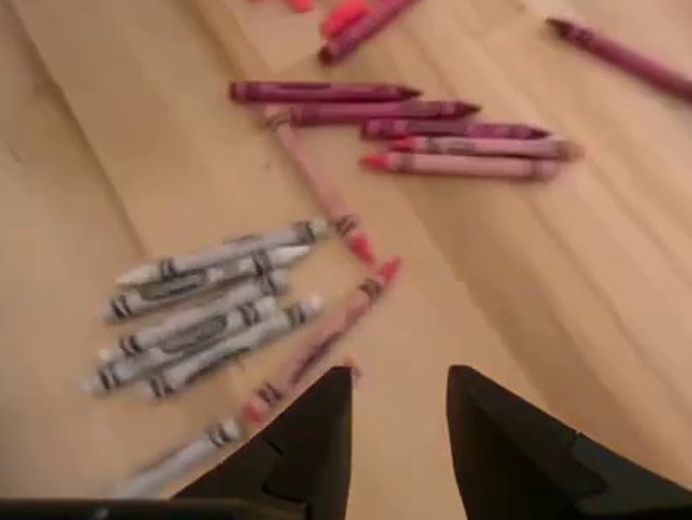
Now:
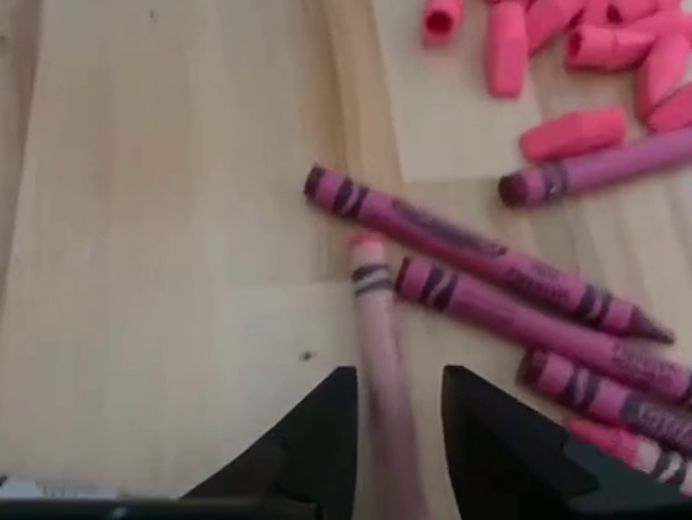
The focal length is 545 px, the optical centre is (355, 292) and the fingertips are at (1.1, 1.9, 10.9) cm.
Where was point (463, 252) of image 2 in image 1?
[315, 92]
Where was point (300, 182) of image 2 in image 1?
[225, 93]
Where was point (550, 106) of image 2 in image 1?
[330, 4]
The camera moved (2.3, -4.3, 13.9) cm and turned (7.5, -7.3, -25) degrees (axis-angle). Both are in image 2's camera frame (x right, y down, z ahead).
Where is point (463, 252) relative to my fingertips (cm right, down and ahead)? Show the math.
Match in image 1: (315, 92)
Lens distortion: small
With the camera's turn undone = (315, 92) rotated by (-7.5, 7.3, 25) degrees = (453, 183)
Disparity in y = 183 - 252 = -69 px
Pixels from centre = 183 - 292 = -109 px
Depth = (focal length * move down - pixels from centre * move ahead) / disparity = (545 * (-4.3) - (-109) * 13.9) / (-69) = (-2343.5 - (-1515.1)) / (-69) = -828.4 / (-69) = 12.0 cm
Right of the camera = (x - centre x) * depth / focal length = (463 - 355) * 12.0 / 545 = 2.4 cm
Down from the camera = (y - centre y) * depth / focal length = (252 - 292) * 12.0 / 545 = -0.9 cm
From the fingertips = (right, down, depth) - fingertips = (2.4, -0.9, 12.0) - (1.1, 1.9, 10.9) = (1.3, -2.8, 1.1) cm
Is that point where the fingertips would close? no
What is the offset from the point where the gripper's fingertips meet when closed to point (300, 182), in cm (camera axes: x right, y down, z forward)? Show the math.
Match in image 1: (225, 93)
Lens distortion: small
With the camera's turn undone = (225, 93) rotated by (-7.5, 7.3, 25) degrees = (374, 151)
Disparity in x = 374 - 300 = 74 px
Pixels from centre = 374 - 355 = 19 px
Depth = (focal length * move right - pixels from centre * move ahead) / disparity = (545 * 2.3 - 19 * 13.9) / 74 = (1253.5 - 264.1) / 74 = 989.4 / 74 = 13.4 cm
Right of the camera = (x - centre x) * depth / focal length = (300 - 355) * 13.4 / 545 = -1.4 cm
Down from the camera = (y - centre y) * depth / focal length = (182 - 292) * 13.4 / 545 = -2.7 cm
From the fingertips = (right, down, depth) - fingertips = (-1.4, -2.7, 13.4) - (1.1, 1.9, 10.9) = (-2.5, -4.6, 2.5) cm
Is that point where the fingertips would close? no
